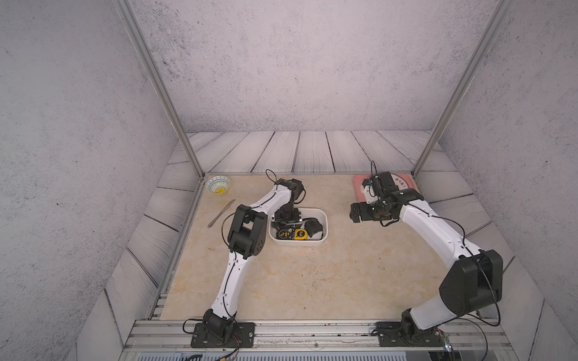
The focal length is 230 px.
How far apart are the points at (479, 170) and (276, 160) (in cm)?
87.8
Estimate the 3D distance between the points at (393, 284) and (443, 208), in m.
0.47
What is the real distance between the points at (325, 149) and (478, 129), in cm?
62.0
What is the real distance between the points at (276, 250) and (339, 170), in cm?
58.2
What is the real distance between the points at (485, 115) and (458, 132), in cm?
13.6
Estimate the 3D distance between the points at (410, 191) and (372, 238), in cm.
42.3
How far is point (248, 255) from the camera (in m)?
0.63
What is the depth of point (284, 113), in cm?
102.0
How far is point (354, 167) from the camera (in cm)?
125.8
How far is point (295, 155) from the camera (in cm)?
119.7
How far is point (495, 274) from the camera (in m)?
0.44
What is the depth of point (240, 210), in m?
0.64
